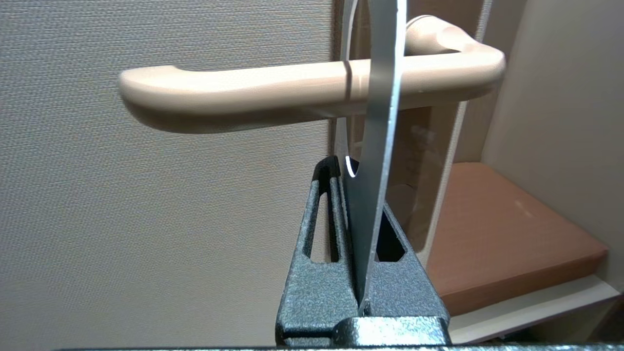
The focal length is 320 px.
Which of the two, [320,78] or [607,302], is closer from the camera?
[320,78]

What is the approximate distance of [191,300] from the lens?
0.744ft

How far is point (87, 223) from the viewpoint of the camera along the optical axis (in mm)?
176

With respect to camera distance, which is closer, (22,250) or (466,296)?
(22,250)

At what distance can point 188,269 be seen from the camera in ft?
0.697

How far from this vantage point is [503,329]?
63.2 centimetres

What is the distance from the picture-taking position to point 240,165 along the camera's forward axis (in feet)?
0.612

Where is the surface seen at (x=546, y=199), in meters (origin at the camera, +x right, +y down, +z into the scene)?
(0.626, 0.050, 0.839)

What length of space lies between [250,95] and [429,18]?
10.9cm

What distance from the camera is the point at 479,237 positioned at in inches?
28.55

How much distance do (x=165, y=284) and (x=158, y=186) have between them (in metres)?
0.076

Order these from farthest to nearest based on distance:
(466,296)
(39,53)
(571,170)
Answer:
(571,170)
(466,296)
(39,53)

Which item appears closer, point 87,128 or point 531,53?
point 87,128

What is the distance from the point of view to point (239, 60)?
160 mm

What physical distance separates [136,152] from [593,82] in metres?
0.902

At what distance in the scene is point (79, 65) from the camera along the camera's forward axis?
14.0cm

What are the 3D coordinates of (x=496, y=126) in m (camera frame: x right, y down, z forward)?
(0.557, -0.163, 0.952)

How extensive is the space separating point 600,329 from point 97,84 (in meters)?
1.113

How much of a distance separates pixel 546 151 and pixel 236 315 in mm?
893

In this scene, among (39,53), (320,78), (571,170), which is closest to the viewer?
(320,78)

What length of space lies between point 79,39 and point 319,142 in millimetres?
125

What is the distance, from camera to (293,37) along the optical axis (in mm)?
163

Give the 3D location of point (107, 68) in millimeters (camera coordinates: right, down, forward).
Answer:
(-94, -51, 144)
